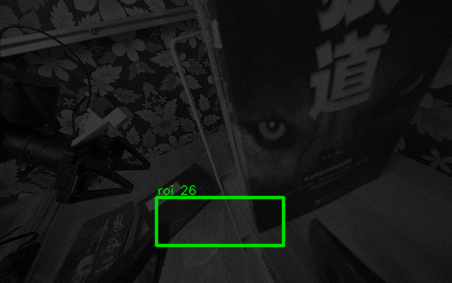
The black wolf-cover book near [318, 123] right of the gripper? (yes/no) Yes
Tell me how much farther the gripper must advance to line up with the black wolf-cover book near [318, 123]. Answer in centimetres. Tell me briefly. 3.6cm more.
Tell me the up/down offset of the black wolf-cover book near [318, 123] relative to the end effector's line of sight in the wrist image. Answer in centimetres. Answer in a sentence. Go 4.7cm up.
